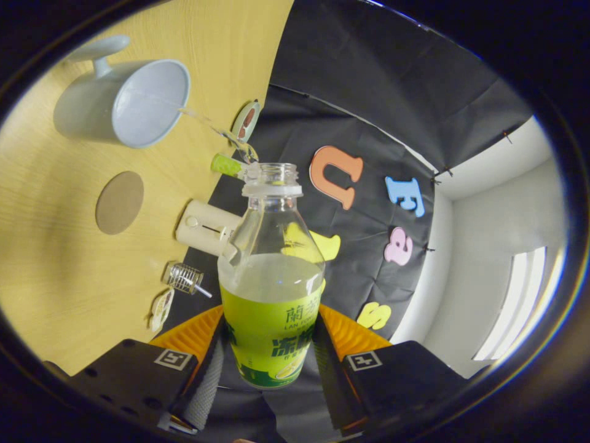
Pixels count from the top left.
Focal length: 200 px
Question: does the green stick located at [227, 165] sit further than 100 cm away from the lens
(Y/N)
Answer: N

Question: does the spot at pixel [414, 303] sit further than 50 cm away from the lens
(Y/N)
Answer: Y

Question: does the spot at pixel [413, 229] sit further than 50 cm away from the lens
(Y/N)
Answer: Y

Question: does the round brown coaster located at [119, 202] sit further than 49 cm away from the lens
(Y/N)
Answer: N

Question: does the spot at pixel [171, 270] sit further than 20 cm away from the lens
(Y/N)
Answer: Y

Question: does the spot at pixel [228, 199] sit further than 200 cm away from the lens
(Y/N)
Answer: N

